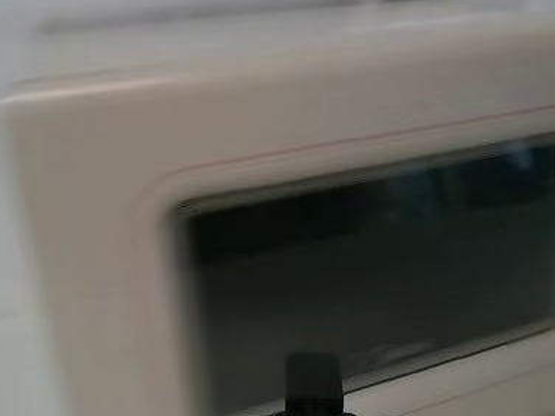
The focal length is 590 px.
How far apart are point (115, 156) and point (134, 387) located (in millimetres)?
106

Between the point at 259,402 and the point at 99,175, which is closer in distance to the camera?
the point at 99,175

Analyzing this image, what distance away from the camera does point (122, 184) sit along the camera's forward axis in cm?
22.4

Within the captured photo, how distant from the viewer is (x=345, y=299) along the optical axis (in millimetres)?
289

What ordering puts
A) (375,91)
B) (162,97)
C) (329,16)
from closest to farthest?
(162,97) → (375,91) → (329,16)

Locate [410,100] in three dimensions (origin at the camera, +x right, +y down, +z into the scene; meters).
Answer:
(0.058, -0.047, 0.253)

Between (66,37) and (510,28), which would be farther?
(66,37)

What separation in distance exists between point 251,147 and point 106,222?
0.064 meters

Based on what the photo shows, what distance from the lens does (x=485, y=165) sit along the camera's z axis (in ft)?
0.937

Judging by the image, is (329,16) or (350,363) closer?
(350,363)

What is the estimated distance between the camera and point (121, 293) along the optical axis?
0.241 metres

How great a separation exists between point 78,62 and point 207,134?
29.0 cm

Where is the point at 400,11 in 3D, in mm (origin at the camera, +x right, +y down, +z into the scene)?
(117, -189, 545)

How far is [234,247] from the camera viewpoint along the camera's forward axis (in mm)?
257

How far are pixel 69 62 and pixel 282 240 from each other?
0.298 m

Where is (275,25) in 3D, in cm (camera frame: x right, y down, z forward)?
(-0.2, -16.2, 50.6)

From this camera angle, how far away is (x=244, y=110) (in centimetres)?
22.8

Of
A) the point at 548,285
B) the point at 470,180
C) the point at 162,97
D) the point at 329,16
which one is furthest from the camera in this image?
the point at 329,16

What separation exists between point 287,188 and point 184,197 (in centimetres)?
4.5

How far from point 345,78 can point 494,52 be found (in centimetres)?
7.8

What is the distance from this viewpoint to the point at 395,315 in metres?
0.304

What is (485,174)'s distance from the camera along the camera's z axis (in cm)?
28.8

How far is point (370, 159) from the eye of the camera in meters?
0.259
